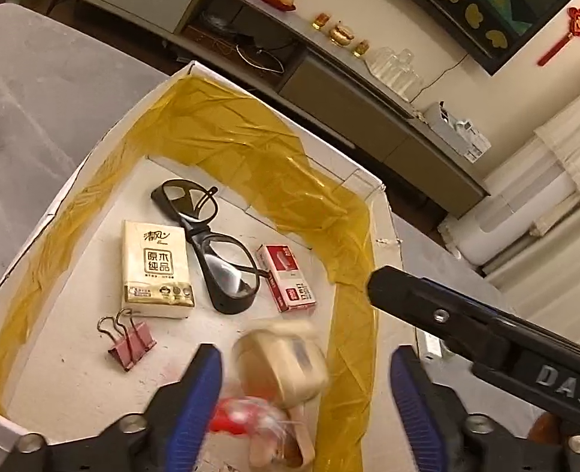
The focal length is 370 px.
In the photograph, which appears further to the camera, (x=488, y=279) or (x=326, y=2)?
(x=488, y=279)

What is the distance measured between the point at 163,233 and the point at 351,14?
1642 mm

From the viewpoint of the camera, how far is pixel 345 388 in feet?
0.855

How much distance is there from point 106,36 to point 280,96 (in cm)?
85.2

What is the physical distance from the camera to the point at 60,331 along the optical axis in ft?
0.693

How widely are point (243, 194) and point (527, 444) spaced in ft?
1.159

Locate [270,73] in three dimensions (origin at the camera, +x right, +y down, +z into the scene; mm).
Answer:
(-86, -686, 1450)

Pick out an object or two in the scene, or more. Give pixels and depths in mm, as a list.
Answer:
- container (6,281): 108 mm
- tissue pack (156,269): 261 mm
- red staple box (287,278): 355 mm

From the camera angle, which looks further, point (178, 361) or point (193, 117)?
point (193, 117)

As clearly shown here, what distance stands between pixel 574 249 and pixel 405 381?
213.6 centimetres

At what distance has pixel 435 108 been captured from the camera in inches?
69.11

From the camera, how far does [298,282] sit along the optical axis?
1.180 feet

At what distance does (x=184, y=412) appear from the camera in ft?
0.266

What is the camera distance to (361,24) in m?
1.530

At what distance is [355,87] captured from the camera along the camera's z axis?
1.412 metres

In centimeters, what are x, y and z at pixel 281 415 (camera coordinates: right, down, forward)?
(-0.7, 12.1, 22.9)

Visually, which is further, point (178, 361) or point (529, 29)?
point (529, 29)

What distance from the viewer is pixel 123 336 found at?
9.42 inches
